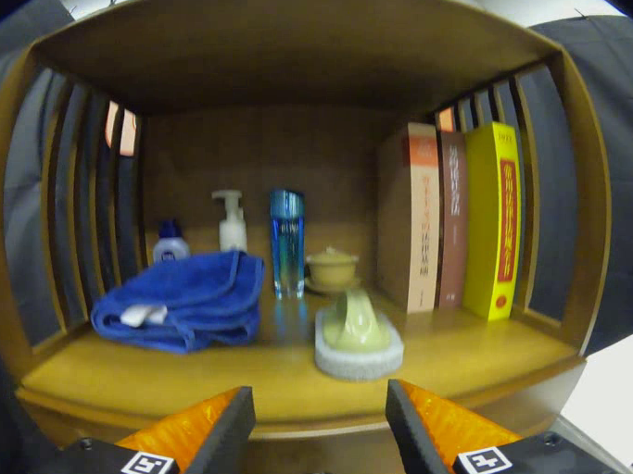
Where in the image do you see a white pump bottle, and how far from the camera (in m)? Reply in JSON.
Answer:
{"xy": [231, 221], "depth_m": 0.472}

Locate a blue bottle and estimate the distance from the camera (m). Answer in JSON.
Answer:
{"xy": [286, 244], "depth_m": 0.466}

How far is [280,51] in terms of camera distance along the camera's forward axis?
0.302 metres

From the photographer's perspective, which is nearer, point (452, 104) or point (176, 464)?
point (176, 464)

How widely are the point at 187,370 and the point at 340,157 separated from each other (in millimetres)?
447

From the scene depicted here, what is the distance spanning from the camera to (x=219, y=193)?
46.9 centimetres

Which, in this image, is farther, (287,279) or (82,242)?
(287,279)

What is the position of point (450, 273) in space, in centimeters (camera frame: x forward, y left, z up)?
(37.8, -18.1, -5.3)

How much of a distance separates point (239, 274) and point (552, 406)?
0.377 m

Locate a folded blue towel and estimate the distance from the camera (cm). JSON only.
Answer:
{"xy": [181, 300], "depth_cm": 27.7}

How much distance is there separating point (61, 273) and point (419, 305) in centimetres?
44.6

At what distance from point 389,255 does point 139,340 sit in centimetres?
36.7

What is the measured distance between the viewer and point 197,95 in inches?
16.37

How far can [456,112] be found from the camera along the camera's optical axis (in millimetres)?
444

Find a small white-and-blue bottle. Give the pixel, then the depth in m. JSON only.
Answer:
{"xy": [170, 243], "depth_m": 0.451}

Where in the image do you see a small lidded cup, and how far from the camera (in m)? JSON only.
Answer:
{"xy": [332, 269], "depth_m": 0.446}

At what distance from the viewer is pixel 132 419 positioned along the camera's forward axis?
144mm

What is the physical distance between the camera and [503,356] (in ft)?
0.741

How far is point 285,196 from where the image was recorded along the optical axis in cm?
44.8

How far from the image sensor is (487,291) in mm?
332

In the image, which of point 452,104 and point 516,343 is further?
point 452,104

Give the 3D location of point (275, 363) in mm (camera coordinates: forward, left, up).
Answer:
(244, 36, -127)
